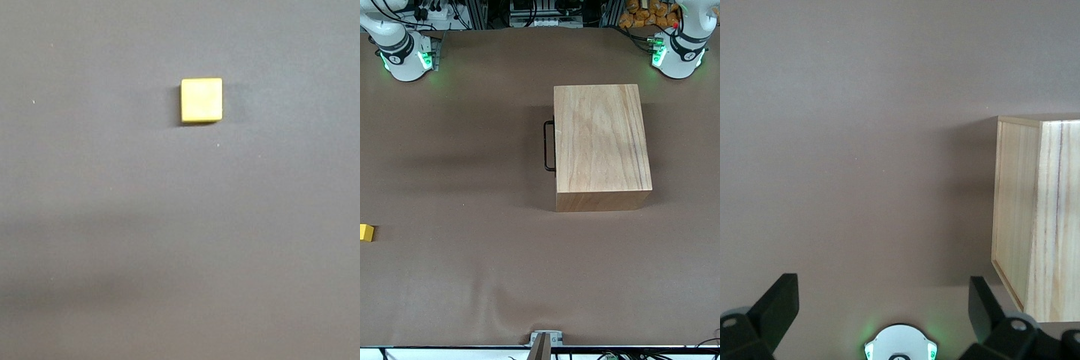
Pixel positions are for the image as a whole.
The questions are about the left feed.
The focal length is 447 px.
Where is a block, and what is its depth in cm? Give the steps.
Pixel: (202, 100)
Edges: (202, 77), (202, 123)
Span in the image = 123 - 77 = 46 px
Physical span: about 5.6 cm
Distance from the camera = focal length * physical span / span in the image = 447 * 5.6 / 46 = 54.4 cm
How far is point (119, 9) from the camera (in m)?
0.58
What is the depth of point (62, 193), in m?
0.63
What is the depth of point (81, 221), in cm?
63.4
